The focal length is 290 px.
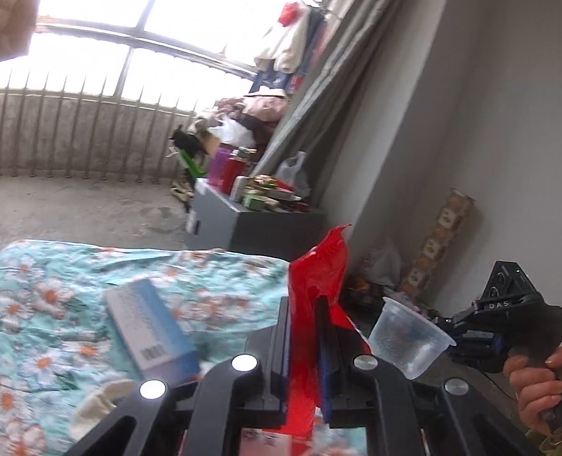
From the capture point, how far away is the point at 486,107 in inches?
56.34

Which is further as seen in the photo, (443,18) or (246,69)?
(246,69)

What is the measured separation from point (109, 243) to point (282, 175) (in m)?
0.95

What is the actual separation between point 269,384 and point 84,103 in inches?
89.07

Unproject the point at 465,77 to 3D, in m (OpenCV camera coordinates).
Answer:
(1.194, -1.013, 1.468)

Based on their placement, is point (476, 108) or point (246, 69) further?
point (246, 69)

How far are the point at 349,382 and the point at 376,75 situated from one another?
165.8 cm

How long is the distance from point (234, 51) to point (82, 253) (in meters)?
2.36

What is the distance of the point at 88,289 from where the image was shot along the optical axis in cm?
34.8

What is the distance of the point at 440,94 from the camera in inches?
54.66

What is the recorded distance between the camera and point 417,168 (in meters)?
1.62

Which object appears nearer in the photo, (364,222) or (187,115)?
(364,222)

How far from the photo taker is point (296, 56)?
1775 millimetres

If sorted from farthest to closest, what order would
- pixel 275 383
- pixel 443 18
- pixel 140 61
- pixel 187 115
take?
pixel 187 115 > pixel 140 61 > pixel 443 18 > pixel 275 383

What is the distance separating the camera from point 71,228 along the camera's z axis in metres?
1.25

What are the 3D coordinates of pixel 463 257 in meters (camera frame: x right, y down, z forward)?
(1.141, 0.177, 1.582)

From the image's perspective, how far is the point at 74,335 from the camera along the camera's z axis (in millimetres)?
281

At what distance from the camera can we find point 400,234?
6.199 feet

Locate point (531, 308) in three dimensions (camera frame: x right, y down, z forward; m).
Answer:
(0.255, 0.081, 0.210)

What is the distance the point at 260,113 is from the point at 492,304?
1.65m

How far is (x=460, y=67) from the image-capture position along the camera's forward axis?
1376 millimetres

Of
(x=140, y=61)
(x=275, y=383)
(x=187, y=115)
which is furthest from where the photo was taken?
(x=187, y=115)

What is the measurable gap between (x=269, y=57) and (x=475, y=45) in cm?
149.1
